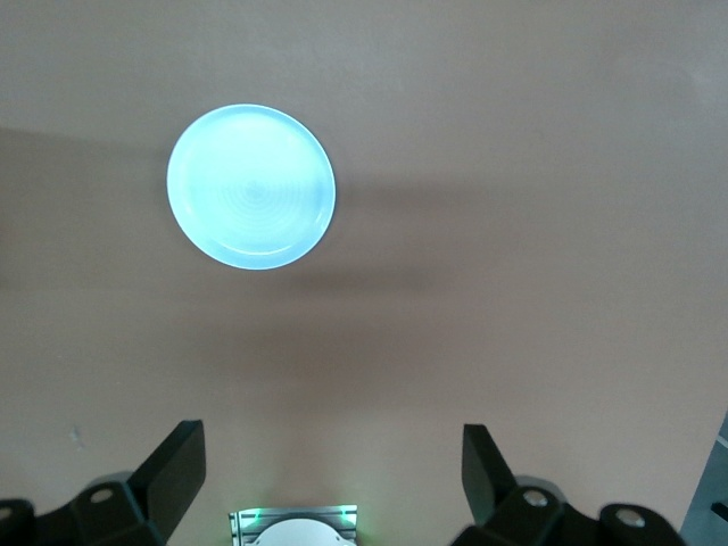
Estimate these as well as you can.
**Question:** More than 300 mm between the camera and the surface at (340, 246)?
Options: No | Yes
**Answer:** Yes

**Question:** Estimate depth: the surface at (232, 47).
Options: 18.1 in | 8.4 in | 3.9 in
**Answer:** 18.1 in

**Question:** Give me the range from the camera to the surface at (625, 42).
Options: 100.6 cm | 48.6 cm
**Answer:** 48.6 cm

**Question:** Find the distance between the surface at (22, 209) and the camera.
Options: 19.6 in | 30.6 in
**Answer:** 19.6 in

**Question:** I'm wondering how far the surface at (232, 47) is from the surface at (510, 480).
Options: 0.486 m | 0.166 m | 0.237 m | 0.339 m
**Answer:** 0.486 m

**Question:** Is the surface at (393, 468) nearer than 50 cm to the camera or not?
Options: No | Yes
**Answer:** No

